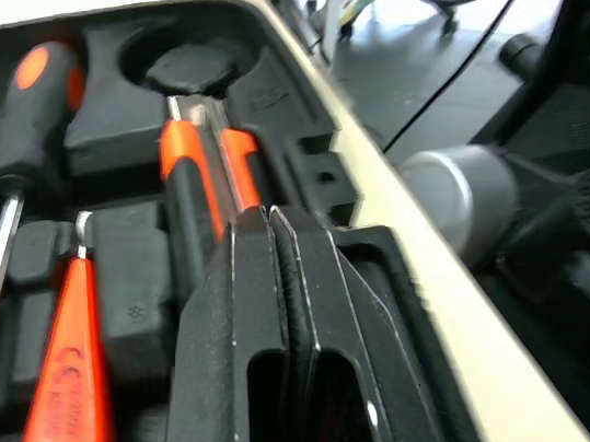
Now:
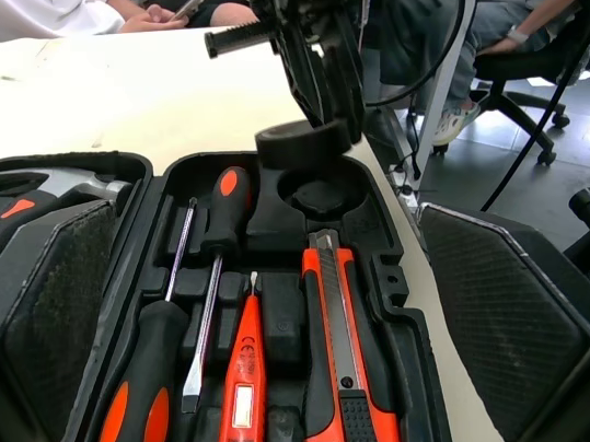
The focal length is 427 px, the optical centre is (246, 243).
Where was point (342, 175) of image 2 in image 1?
[222, 30]
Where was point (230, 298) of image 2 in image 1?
[34, 274]
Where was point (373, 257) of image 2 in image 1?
[288, 145]
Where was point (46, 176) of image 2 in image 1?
out of view
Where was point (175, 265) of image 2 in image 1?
out of view
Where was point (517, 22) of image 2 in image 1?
out of view
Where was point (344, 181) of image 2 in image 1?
[226, 38]
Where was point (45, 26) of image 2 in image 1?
out of view
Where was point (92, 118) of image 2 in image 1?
out of view
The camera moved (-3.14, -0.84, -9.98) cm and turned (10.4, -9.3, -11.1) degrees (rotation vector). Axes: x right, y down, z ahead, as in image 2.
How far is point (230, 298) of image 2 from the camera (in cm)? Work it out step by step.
Same point in image 1: (34, 274)
Lens distortion: small
Without the rotation = (34, 274) rotated by (-10.4, 9.3, 11.1) degrees = (102, 315)
Disparity in x = 102 - 230 = -128 px
Pixels from centre = 102 - 246 = -144 px
Depth = (focal length * move right - pixels from centre * move ahead) / disparity = (427 * (-3.14) - (-144) * (-9.98)) / (-128) = (-1340.78 - 1437.12) / (-128) = -2777.9 / (-128) = 21.7 cm
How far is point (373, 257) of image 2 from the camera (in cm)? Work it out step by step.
Same point in image 1: (288, 145)
Lens distortion: small
Without the rotation = (288, 145) rotated by (-10.4, 9.3, 11.1) degrees = (369, 239)
Disparity in y = 239 - 257 = -18 px
Pixels from centre = 239 - 243 = -4 px
Depth = (focal length * move down - pixels from centre * move ahead) / disparity = (427 * (-0.84) - (-4) * (-9.98)) / (-18) = (-358.68 - 39.92) / (-18) = -398.6 / (-18) = 22.1 cm
